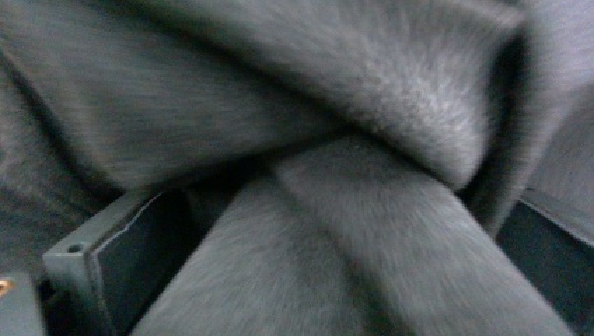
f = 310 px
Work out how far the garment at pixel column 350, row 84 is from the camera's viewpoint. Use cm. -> approximately 6.8 cm
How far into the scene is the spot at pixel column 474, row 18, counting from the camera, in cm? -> approximately 6.8 cm
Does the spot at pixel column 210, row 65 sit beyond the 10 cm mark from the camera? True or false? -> false
